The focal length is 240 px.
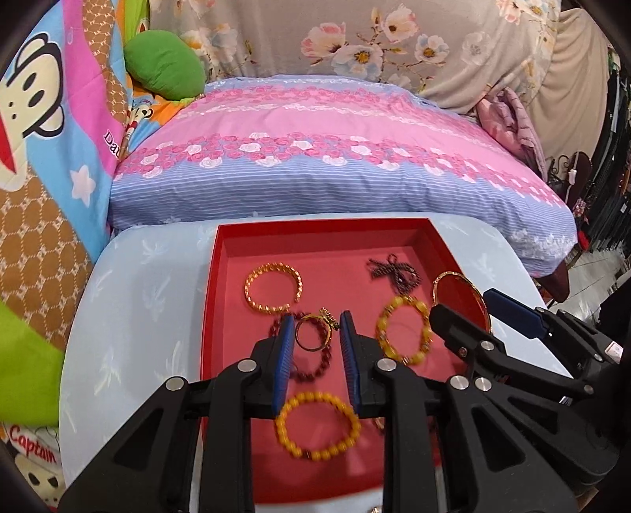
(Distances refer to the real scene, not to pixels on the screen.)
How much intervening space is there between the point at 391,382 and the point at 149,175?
41.3 centimetres

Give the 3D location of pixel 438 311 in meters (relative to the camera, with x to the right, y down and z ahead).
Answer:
(0.071, 0.032, 0.125)

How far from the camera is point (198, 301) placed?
0.23m

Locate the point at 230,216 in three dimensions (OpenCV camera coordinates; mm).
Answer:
(-131, -61, 353)

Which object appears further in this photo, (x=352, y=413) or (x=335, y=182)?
(x=335, y=182)

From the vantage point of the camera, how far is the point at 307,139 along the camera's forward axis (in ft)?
1.36

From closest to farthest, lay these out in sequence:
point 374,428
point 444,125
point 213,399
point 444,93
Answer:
point 213,399
point 374,428
point 444,125
point 444,93

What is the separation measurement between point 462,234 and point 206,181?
39.7cm

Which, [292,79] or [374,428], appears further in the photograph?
[292,79]

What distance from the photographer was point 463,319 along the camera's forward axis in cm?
10.8

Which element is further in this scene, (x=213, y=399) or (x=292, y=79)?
(x=292, y=79)

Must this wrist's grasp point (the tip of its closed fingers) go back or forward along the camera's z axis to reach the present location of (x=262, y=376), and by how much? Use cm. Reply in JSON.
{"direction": "back", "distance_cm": 5.7}

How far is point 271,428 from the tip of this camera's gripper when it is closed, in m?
0.11

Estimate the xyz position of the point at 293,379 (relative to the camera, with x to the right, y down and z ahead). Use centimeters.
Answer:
(-1.9, 10.4, 18.6)

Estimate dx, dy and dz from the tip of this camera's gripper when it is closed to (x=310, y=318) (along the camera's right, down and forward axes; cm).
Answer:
(-0.5, 2.4, 9.3)

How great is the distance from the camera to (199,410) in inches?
2.34

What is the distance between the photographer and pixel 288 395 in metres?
0.18

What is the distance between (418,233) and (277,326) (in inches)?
7.88

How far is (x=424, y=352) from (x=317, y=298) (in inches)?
4.71

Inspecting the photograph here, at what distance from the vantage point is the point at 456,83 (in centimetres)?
76.0

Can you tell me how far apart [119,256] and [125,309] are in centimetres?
9.3

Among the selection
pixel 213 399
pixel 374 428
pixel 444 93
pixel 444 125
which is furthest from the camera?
pixel 444 93

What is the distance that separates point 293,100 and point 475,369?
0.74 meters

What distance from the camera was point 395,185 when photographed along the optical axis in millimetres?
357

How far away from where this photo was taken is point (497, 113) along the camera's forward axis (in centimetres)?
71.6

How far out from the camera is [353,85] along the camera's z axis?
2.563 feet

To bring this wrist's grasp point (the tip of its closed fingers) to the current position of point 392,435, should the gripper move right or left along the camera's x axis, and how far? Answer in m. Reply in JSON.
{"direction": "right", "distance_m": 0.020}
